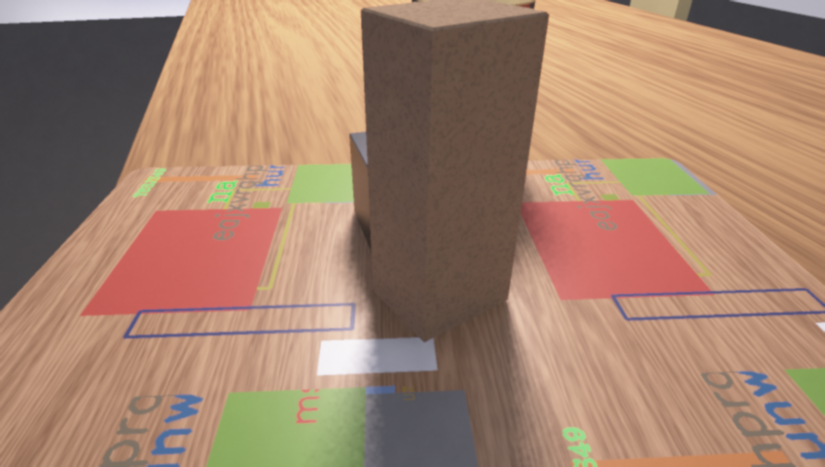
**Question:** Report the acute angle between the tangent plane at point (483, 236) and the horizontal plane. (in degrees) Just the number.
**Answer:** 90

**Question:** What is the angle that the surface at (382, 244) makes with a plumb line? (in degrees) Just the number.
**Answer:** 0

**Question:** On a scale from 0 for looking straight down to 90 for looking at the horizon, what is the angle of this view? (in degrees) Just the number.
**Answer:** 57

